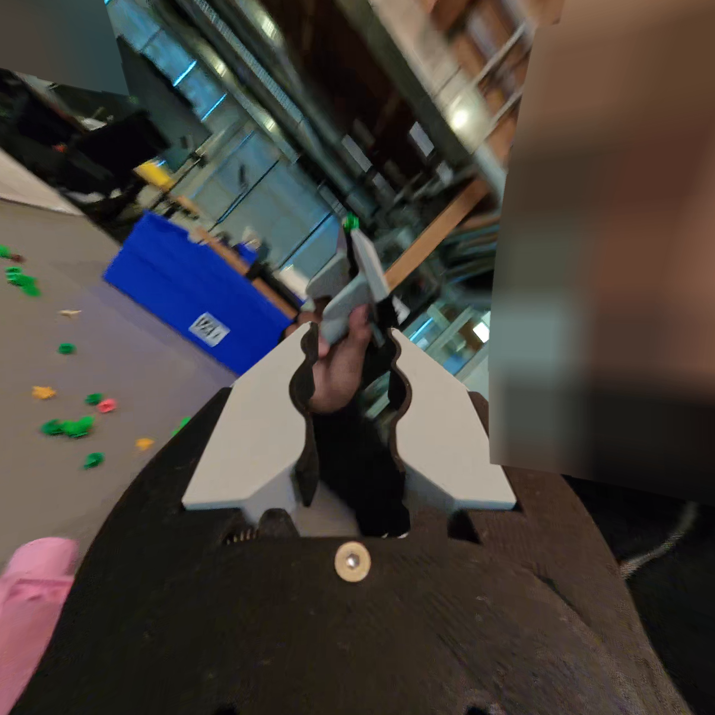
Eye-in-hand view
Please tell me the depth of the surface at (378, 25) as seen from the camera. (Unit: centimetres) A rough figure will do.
215 cm.
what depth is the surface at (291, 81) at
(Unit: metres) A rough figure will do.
3.91 m.
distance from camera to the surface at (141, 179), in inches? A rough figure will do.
132 in.
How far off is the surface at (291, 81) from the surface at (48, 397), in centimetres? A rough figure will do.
524 cm.
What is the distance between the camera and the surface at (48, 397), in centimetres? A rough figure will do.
19 cm.
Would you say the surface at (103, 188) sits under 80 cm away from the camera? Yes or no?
No.
